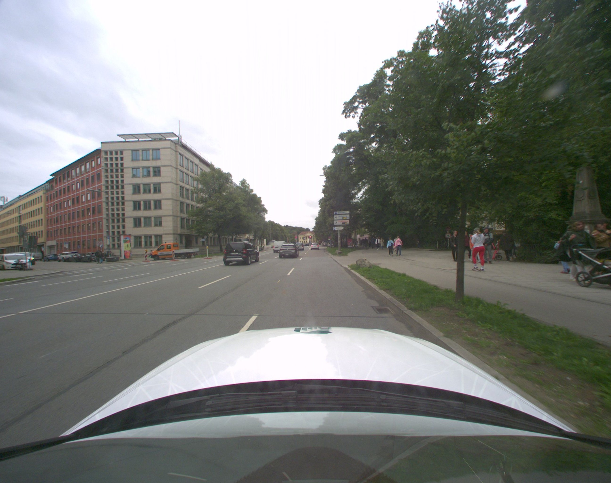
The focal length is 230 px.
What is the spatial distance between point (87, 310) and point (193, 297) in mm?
2216

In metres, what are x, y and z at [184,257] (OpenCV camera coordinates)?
(-17.59, 2.43, 32.11)

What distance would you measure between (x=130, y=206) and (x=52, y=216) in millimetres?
34183

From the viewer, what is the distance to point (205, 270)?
13.4 metres

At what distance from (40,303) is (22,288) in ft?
21.7

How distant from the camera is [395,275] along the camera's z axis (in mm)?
8811

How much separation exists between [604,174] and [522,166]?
10.3 metres

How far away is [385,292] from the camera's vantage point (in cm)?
608

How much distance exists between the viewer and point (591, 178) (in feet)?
30.8

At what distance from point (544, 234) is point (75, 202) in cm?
7194

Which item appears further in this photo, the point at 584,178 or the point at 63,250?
the point at 63,250

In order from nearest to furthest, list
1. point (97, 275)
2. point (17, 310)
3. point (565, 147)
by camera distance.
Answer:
point (565, 147) → point (17, 310) → point (97, 275)

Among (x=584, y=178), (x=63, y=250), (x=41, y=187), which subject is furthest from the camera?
(x=41, y=187)

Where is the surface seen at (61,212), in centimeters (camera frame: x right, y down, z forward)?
(-5744, -635, 5285)

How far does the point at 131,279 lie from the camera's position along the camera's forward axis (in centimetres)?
1110

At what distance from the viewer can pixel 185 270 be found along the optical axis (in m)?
13.9

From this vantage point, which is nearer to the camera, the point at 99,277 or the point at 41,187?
the point at 99,277

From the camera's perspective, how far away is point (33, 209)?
6379 cm

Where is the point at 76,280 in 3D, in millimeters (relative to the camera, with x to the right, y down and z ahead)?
(-12279, 2104, 12023)

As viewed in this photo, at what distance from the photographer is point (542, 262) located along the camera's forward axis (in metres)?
10.9

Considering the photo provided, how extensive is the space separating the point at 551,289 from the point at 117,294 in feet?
38.5

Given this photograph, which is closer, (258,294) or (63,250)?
(258,294)

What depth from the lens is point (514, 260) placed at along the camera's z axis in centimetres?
1365
